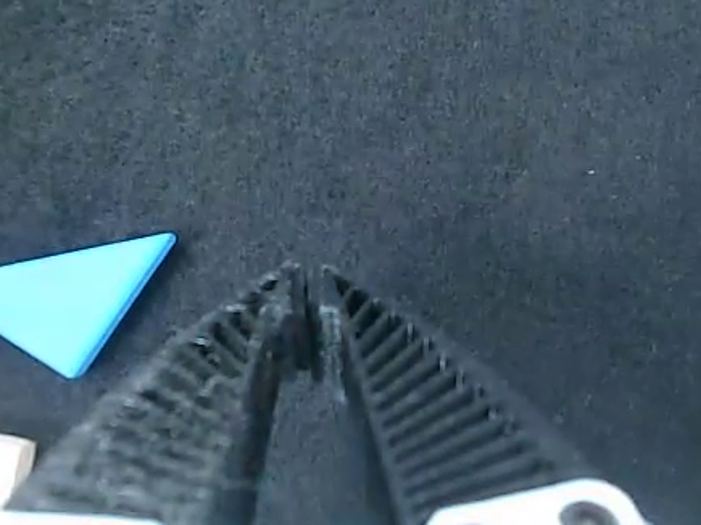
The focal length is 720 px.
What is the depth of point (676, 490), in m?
0.158
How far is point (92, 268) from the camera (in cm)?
14.7
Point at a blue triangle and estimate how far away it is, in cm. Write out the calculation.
Pixel: (58, 306)
Edge pixels: (50, 257), (74, 375)
Size in the image = √((74 − 50)² + (375 − 257)²) = 120 px
Physical size ≈ 2.4 cm
Distance = focal length × physical size ÷ size in the image = 720 × 2.4 ÷ 120 = 14.4 cm
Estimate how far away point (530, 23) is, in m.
0.172
